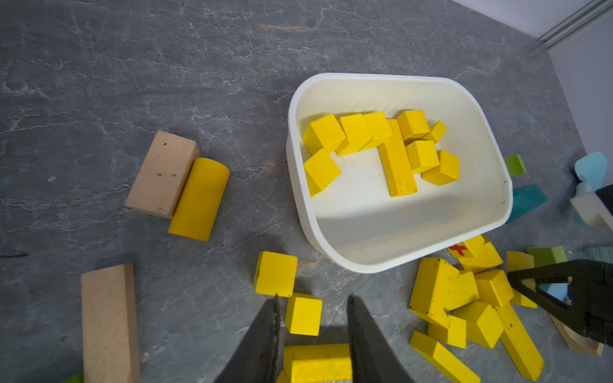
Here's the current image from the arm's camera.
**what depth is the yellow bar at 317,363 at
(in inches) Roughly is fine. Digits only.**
7

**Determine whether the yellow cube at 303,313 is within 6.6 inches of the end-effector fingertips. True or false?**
true

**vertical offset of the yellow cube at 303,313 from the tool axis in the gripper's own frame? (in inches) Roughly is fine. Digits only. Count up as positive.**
-3

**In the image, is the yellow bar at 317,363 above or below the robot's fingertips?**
below

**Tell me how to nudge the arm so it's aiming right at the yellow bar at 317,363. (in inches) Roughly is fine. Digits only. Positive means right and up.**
[0, -4]

